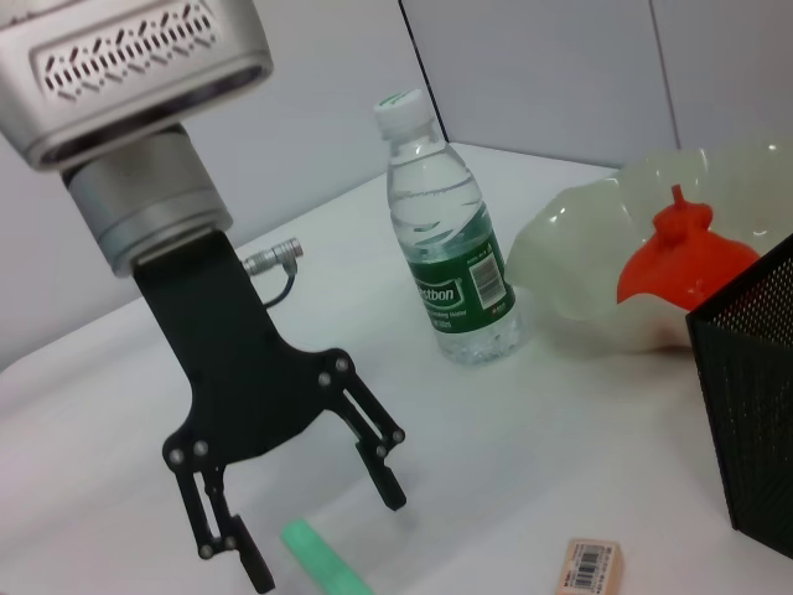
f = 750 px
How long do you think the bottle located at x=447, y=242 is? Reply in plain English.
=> The estimated length of the bottle located at x=447, y=242 is 17.7 centimeters.
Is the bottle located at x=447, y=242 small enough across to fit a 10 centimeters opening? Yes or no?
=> Yes.
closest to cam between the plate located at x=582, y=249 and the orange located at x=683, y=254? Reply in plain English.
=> Depth-wise, of the plate located at x=582, y=249 and the orange located at x=683, y=254, the nearer is the orange.
